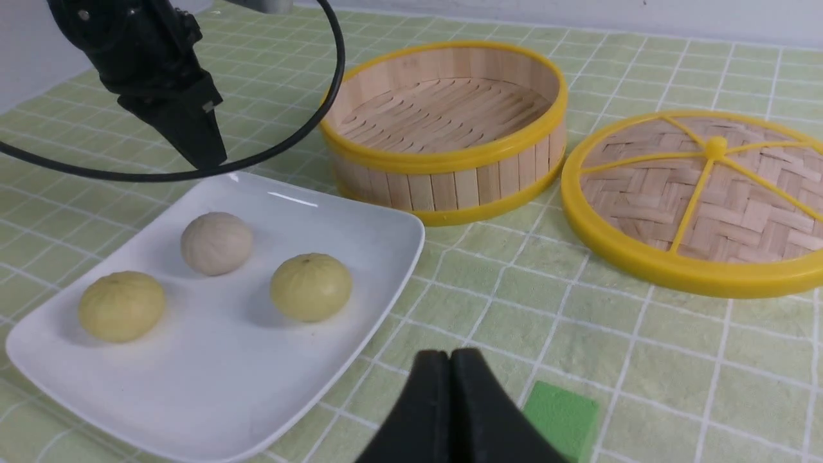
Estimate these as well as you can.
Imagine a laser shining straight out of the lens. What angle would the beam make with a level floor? roughly 39°
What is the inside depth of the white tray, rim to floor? roughly 0.8 inches
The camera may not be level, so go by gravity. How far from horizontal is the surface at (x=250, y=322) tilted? roughly 1°
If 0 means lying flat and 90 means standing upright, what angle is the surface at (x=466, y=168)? roughly 88°
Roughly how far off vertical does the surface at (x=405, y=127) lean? roughly 86°
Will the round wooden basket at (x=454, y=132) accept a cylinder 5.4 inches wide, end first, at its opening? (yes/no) yes
